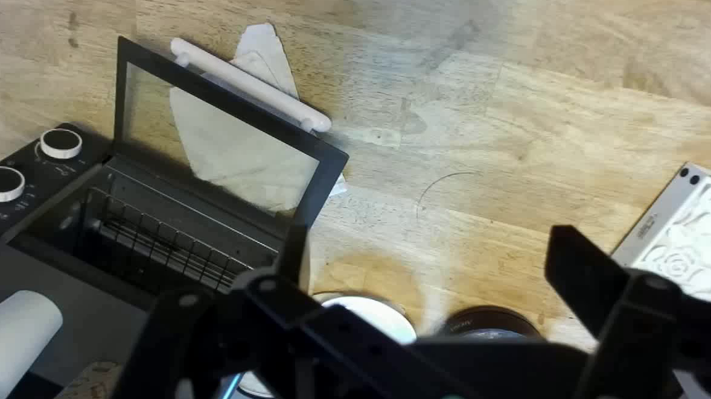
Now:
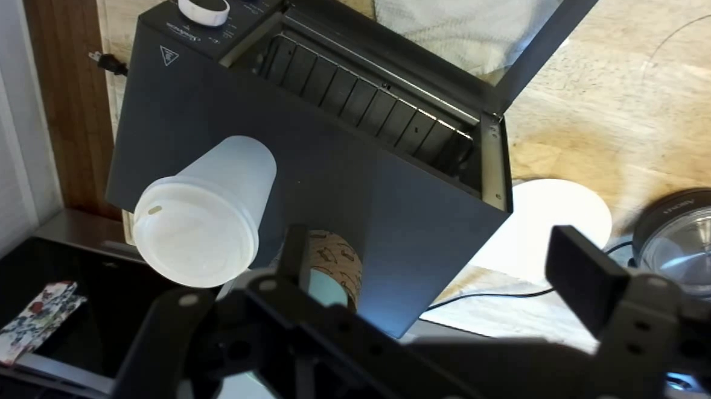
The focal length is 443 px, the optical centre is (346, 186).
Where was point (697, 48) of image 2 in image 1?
[453, 197]
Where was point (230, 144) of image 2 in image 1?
[11, 303]
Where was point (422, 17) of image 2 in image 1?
[224, 168]
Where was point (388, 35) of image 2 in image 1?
[198, 180]
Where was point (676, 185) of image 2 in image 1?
[467, 302]
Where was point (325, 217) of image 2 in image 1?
[108, 354]
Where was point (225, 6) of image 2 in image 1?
[20, 183]
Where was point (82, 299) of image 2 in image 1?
hidden
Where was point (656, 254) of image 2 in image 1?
hidden
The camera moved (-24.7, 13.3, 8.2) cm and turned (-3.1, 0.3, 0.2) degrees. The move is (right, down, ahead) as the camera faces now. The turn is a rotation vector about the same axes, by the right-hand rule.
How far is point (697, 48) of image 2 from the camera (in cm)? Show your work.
Match in image 1: (453, 197)
Lens distortion: small
With the camera's turn undone = (453, 197) rotated by (3.1, -0.3, -0.2) degrees = (451, 173)
Disparity in x = 451 - 697 = -246 px
Pixels from centre = 451 - 346 = 105 px
Depth = (focal length * move right - pixels from centre * move ahead) / disparity = (443 * (-24.7) - 105 * 8.2) / (-246) = (-10942.1 - 861) / (-246) = -11803.1 / (-246) = 48.0 cm
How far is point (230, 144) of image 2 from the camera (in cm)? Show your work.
Match in image 1: (11, 303)
Lens distortion: small
With the camera's turn undone = (11, 303) rotated by (3.1, -0.3, -0.2) degrees = (12, 279)
Disparity in x = 12 - 230 = -218 px
Pixels from centre = 12 - 346 = -334 px
Depth = (focal length * move right - pixels from centre * move ahead) / disparity = (443 * (-24.7) - (-334) * 8.2) / (-218) = (-10942.1 - (-2738.8)) / (-218) = -8203.3 / (-218) = 37.6 cm
